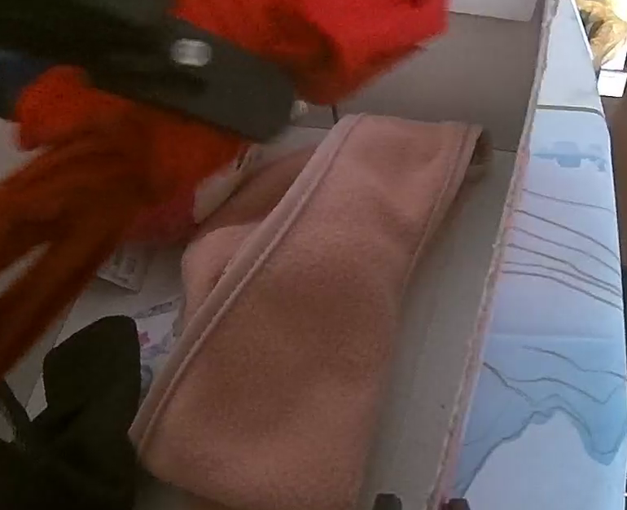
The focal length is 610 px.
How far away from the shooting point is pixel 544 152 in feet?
0.982

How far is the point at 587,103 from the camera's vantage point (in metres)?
0.321

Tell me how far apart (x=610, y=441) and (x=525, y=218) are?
0.113 m

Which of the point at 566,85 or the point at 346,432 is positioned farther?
the point at 566,85

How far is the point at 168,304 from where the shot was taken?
27.3cm

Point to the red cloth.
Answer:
[339,1]

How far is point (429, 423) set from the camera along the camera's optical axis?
21.5 cm

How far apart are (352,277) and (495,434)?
0.264 ft

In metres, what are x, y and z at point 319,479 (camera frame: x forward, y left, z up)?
(0.191, -0.001, -0.074)

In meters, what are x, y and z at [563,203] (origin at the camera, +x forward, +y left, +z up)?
(0.274, -0.119, 0.028)

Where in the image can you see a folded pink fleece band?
[307,318]

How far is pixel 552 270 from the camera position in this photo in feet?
0.825

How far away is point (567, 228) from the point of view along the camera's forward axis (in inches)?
10.40

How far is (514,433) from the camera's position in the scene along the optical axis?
0.212 meters

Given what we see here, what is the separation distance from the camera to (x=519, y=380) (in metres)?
0.224

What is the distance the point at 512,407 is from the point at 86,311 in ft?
0.657

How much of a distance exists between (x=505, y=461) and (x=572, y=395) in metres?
0.039
